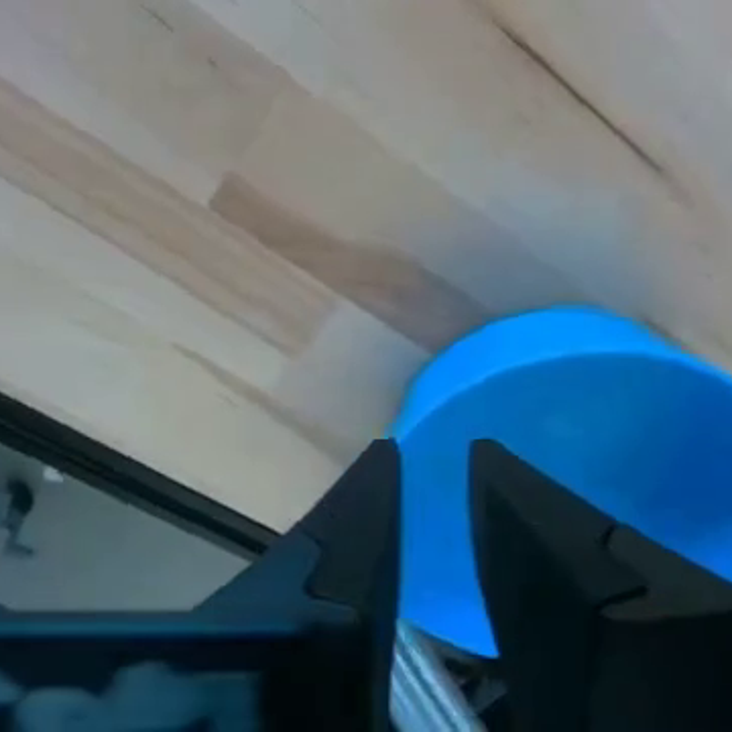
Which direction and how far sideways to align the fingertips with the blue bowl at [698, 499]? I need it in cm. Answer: 8.7 cm to the right.
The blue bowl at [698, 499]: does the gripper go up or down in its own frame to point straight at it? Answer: Go down.
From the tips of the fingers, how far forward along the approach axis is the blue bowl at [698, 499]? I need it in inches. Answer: Something like 3.3 in.
